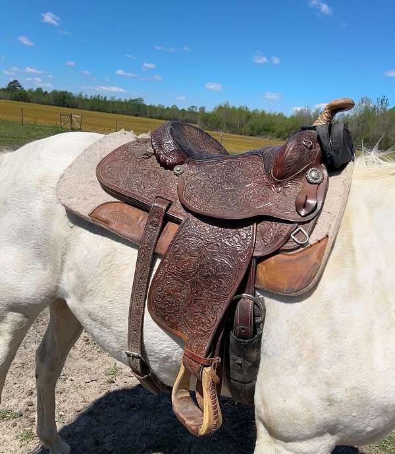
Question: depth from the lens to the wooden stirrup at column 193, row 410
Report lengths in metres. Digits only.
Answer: 1.44

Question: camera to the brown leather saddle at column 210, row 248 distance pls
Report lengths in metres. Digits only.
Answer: 1.34

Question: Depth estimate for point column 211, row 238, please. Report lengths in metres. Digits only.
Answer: 1.35

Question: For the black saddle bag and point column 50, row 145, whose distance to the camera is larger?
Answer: point column 50, row 145

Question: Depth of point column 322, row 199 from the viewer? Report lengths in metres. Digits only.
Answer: 1.29

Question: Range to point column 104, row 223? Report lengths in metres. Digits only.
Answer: 1.47

